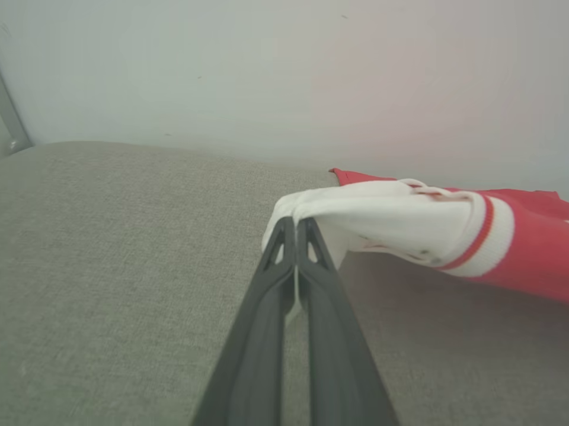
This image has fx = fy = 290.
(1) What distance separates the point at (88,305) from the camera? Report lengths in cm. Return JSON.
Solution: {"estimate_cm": 19.7}
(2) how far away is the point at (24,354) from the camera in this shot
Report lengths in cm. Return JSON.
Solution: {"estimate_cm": 17.2}
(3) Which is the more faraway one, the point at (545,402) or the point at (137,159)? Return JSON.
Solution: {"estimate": "point at (137,159)"}
